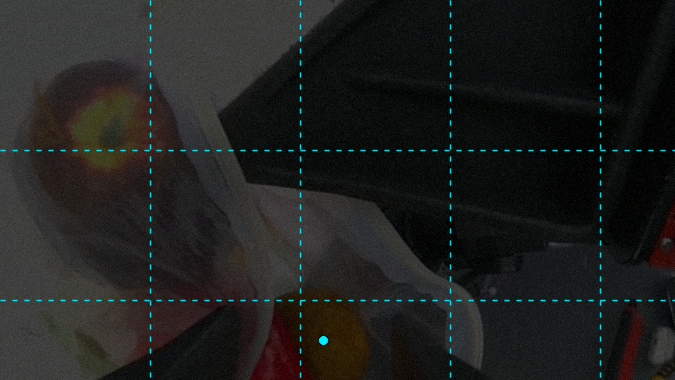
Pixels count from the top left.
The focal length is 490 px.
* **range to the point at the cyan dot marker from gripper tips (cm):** 6.7
